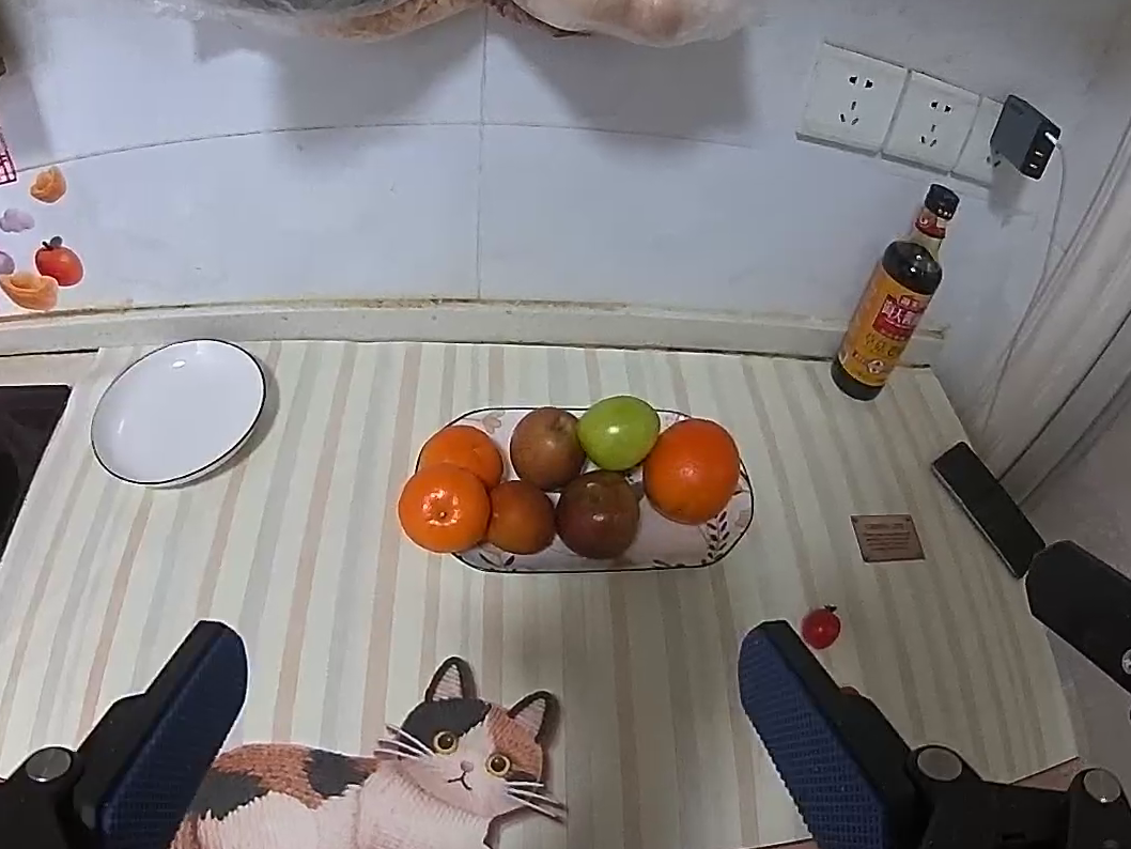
closer one (the white dish near <190, 401>, the leaf-patterned oval plate): leaf-patterned oval plate
sensor-to-sauce bottle distance (cm): 51.2
the green apple_width (cm): 6.0
the green apple z distance from camera (cm): 46.8
